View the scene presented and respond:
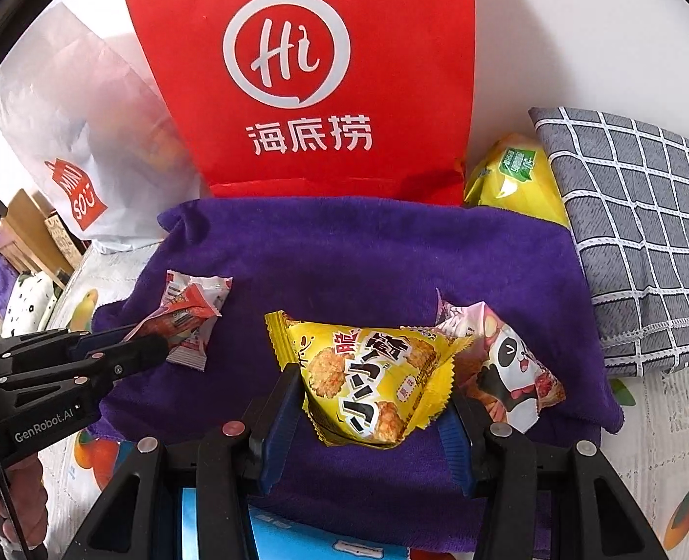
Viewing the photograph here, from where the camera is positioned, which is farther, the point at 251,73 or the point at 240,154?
the point at 240,154

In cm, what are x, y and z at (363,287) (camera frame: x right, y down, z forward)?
(1.3, 0.5, 21.2)

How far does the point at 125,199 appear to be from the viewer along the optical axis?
231mm

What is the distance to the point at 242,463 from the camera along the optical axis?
0.205ft

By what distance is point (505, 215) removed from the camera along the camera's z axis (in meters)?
0.192

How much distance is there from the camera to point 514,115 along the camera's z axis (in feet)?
0.756

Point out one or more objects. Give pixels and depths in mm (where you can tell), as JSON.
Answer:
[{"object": "blue packet", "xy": [313, 558]}, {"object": "purple towel", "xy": [362, 255], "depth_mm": 228}, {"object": "panda-print packet", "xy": [513, 377], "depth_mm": 114}, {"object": "yellow-green bag", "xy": [513, 177], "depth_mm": 199}, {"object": "yellow rice-cracker packet", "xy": [362, 368], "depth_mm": 87}, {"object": "white packet", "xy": [189, 355], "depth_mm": 191}]

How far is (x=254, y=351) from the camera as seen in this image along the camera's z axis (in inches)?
7.72

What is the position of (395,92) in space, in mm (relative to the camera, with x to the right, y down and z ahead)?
(28, -113, 154)

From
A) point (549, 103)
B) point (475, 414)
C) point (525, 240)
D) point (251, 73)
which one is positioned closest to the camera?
point (475, 414)

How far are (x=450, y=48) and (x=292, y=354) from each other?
17.6 centimetres

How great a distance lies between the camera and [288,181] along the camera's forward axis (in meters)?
0.233

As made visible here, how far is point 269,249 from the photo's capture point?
0.248 meters

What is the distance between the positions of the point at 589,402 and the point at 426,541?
108mm

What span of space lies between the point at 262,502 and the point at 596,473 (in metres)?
0.132

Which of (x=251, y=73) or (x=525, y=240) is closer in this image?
(x=251, y=73)

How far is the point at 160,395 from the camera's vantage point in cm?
18.1

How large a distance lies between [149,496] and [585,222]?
25.5cm
